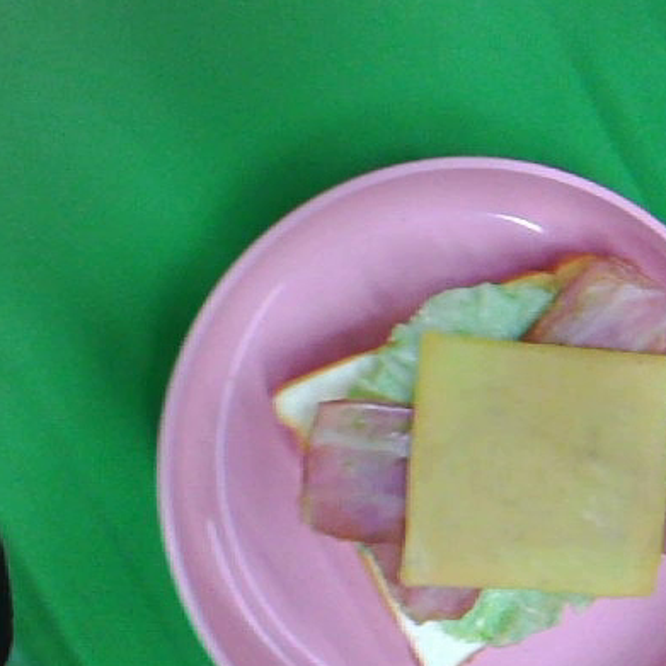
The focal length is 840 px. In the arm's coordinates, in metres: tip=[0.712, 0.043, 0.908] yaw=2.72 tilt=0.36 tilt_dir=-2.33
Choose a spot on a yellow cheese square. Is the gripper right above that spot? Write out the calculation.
Yellow cheese square: at (537, 462)
Spot straight below the gripper: (277, 429)
Gap right in the image ~ 0.082 m
Gap up in the image ~ -0.007 m
Image right, in the arm's axes = (cos(yaw), sin(yaw)) = (cos(2.72), sin(2.72)) = (-0.912, 0.409)
Image up, in the arm's axes = (-sin(yaw), cos(yaw)) = (-0.409, -0.912)
Move = gap right * image right + gap up * image up = 0.082 * (-0.912, 0.409) + (-0.007) * (-0.409, -0.912) = (-0.072, 0.040) m
New position = tip + move = (0.712, 0.043) + (-0.072, 0.040) = (0.640, 0.083) m
Distance to move = sqrt((-0.072)**2 + 0.040**2) = 0.082 m
Lined up (within 0.02 m)? 0.082 >= 0.02, so no
